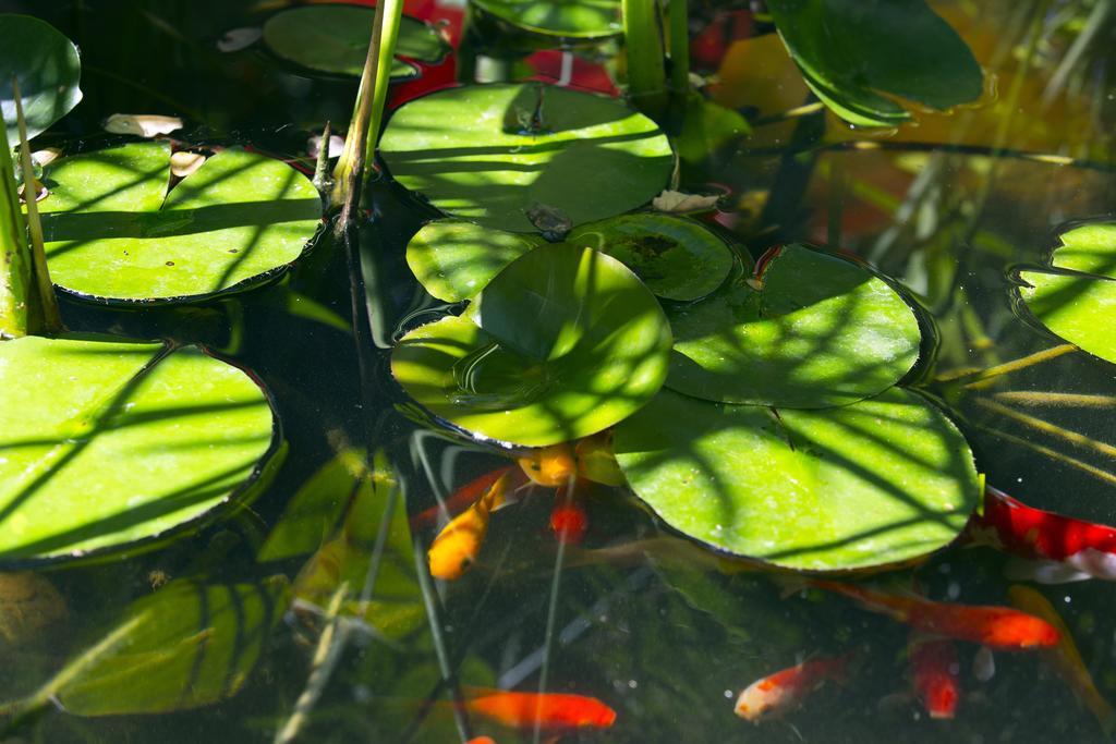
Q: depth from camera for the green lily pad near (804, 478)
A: Depth: 76.0 cm.
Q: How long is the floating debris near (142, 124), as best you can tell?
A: I make the floating debris near (142, 124) about 4.7 cm.
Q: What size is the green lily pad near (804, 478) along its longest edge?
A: Roughly 17.1 cm.
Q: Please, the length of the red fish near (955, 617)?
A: Estimated 11.6 cm.
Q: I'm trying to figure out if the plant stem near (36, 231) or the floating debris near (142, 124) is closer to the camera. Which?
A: The plant stem is closer to the camera.
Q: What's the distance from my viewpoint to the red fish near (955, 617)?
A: Close to 73.9 cm.
